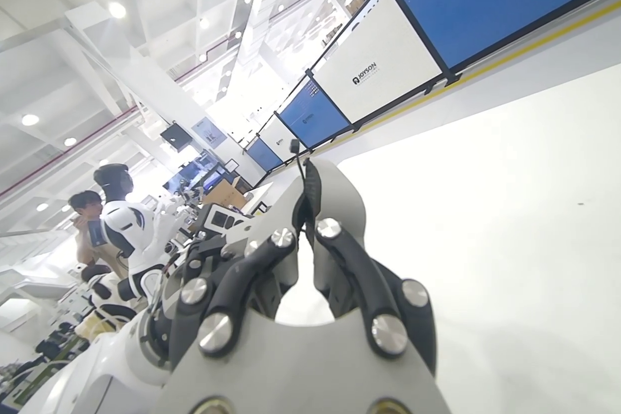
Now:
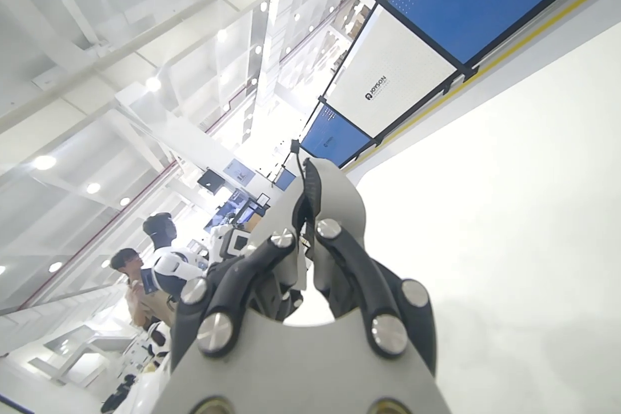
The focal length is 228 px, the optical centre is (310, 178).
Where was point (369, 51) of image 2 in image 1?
[364, 33]
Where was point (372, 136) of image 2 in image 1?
[351, 122]
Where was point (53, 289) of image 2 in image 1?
out of view
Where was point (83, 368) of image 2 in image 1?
[8, 313]
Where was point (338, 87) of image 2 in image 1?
[327, 63]
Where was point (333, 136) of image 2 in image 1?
[313, 114]
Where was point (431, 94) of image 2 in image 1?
[413, 92]
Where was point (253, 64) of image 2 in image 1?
[240, 15]
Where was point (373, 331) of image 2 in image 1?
on the gripper
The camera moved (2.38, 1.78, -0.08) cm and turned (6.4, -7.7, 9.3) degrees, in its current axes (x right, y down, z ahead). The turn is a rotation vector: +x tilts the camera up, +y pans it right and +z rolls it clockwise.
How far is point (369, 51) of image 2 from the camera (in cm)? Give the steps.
In image 1: (364, 33)
Lens distortion: small
Corrected for the turn = (364, 33) rotated by (-6.4, 7.7, -9.3) degrees = (371, 54)
Parallax in y = 54 − 51 = 3 px, too small to triangulate
Depth by eye ≈ 235.9 cm
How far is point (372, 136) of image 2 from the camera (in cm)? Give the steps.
In image 1: (351, 122)
Lens distortion: small
Corrected for the turn = (351, 122) rotated by (-6.4, 7.7, -9.3) degrees = (374, 139)
Parallax in y = 139 − 136 = 3 px, too small to triangulate
Depth by eye ≈ 316.8 cm
